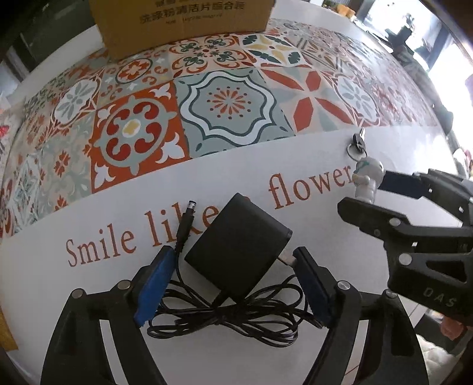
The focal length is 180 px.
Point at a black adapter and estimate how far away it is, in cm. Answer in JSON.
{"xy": [239, 248], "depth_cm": 9.6}
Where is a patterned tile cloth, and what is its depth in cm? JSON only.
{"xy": [107, 123], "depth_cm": 13.3}
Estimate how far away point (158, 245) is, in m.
0.118
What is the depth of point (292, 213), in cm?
13.2
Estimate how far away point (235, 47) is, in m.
0.170
